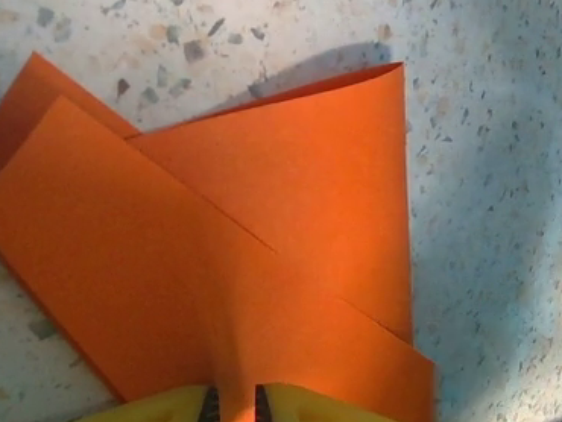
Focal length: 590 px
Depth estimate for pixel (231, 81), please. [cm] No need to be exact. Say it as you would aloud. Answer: eight centimetres
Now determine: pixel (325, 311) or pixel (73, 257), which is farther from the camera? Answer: pixel (325, 311)
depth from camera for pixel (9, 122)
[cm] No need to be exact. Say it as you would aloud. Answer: six centimetres
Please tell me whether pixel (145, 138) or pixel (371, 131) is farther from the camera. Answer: pixel (371, 131)
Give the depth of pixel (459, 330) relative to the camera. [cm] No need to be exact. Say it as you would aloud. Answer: fifteen centimetres
